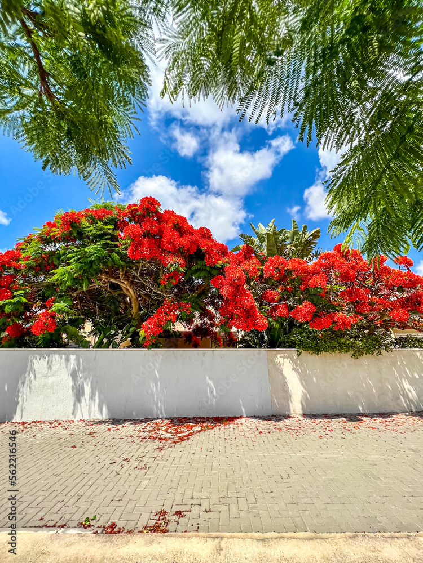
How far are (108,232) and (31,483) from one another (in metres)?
5.55

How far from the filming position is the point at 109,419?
720 cm

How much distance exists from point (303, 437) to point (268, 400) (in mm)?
1764

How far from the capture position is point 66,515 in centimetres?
300

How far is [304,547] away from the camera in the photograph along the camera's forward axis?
93.4 inches

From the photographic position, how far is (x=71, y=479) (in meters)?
3.93

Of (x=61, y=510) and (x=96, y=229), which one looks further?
(x=96, y=229)

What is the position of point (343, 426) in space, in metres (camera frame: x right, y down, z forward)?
(3.39, 3.74, 6.54)

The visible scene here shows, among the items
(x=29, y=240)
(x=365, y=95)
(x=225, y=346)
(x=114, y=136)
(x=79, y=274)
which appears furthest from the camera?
(x=225, y=346)

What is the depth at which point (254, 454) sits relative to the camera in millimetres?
4832

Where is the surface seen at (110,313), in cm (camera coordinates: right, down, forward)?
(-362, 117, 914)

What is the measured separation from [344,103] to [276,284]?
23.7 ft

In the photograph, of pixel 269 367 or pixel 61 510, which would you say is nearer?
pixel 61 510

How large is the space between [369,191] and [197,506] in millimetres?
3915

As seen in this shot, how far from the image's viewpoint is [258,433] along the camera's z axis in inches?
236

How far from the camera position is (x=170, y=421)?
6977mm

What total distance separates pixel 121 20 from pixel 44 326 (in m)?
7.60

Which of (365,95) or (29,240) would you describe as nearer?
(365,95)

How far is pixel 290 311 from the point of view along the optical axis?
25.8 feet

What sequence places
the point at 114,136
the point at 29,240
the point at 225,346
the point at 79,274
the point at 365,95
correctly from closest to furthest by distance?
the point at 365,95
the point at 114,136
the point at 79,274
the point at 29,240
the point at 225,346

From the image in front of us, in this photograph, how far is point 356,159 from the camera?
99cm

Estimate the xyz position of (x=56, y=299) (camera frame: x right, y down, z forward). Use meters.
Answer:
(-4.56, 0.52, 7.48)

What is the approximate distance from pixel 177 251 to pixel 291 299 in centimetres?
378
